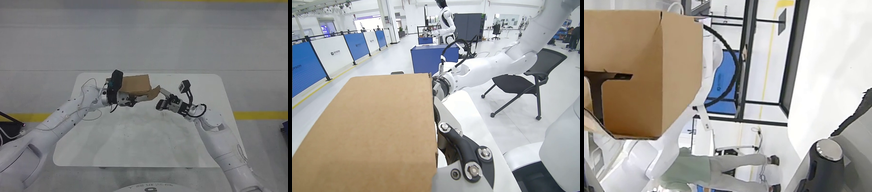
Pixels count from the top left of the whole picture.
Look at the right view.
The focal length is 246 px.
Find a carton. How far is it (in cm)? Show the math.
Location: (647, 66)
Opposite edges: (623, 139), (626, 10)
Size in the image = sqrt((626 - 623)**2 + (139 - 10)**2) = 129 px
Actual size ~ 8.5 cm
Distance = focal length * actual size / size in the image = 246 * 8.5 / 129 = 16.2 cm
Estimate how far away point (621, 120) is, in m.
0.166
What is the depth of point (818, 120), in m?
0.500
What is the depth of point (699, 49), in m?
0.222
